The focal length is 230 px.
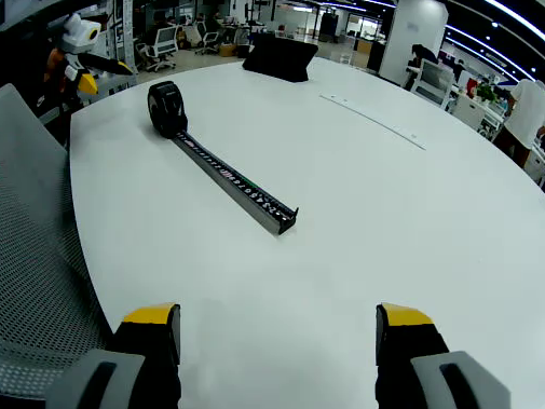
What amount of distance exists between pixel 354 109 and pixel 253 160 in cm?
34.7

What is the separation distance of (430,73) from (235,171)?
3.037m

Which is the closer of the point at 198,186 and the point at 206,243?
the point at 206,243

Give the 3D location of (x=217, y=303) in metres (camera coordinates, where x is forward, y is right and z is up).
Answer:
(0.175, -0.046, -0.083)

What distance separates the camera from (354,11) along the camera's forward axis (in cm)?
418.4

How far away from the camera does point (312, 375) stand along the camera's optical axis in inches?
5.46

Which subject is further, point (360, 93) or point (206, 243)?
point (360, 93)

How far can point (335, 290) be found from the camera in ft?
0.631

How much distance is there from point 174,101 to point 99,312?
0.309 meters

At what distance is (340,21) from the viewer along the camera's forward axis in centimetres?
452.7

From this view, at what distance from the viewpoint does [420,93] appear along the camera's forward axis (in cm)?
217.1

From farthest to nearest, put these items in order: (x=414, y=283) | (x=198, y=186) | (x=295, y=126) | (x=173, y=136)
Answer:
(x=295, y=126), (x=173, y=136), (x=198, y=186), (x=414, y=283)

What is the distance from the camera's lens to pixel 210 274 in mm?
193

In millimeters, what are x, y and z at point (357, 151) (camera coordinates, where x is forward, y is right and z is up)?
(363, 145, 89)

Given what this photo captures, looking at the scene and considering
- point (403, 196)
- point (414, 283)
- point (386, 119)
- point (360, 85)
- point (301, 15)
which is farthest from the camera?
point (301, 15)

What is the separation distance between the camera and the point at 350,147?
1.211 ft

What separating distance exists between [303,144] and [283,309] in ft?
0.860

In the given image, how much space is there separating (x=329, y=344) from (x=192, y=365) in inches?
4.30

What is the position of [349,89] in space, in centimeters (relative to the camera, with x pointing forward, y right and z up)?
(64.5, 24.9, 37.2)

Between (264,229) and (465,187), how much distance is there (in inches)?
16.55

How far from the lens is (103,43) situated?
77.8 centimetres

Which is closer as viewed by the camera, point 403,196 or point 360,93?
point 403,196

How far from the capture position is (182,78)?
0.591 m
